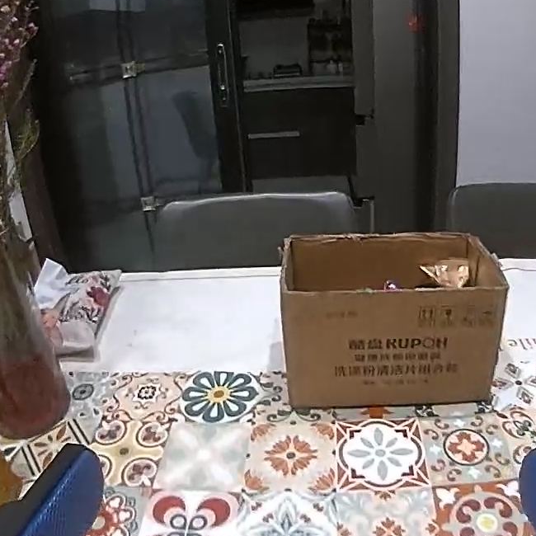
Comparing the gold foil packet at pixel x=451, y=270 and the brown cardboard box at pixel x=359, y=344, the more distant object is the gold foil packet.
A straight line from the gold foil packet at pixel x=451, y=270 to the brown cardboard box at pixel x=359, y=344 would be 17.5 cm long.
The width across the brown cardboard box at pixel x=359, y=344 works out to 22.7 cm.
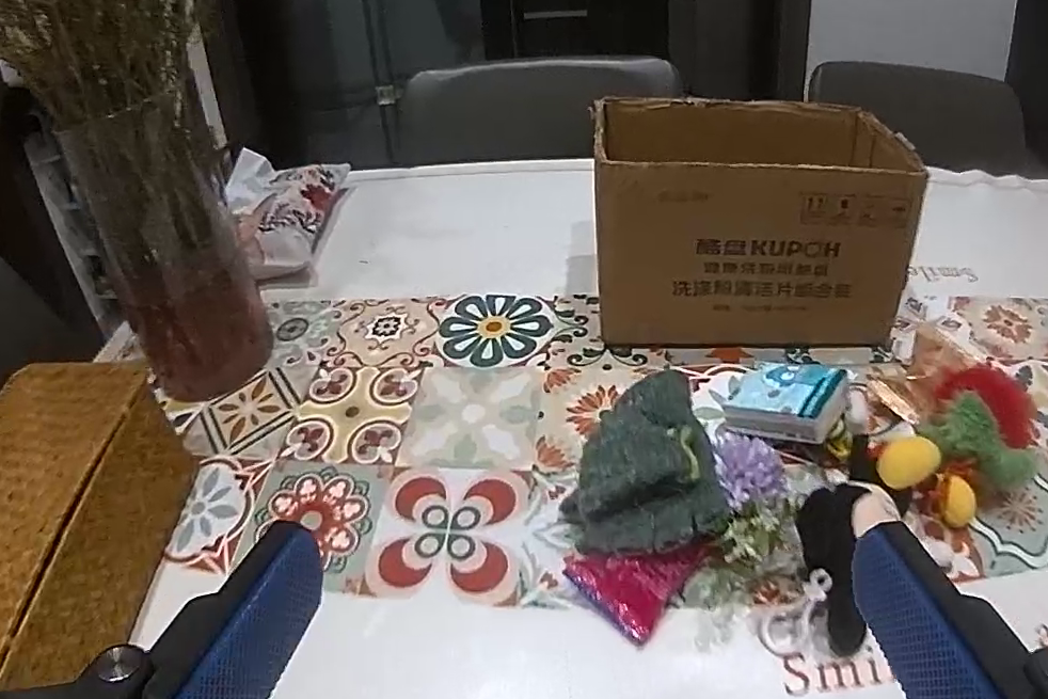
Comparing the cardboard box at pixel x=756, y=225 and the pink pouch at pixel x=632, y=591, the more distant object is the cardboard box.
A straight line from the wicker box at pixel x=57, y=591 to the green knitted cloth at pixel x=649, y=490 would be 33.2 cm long.
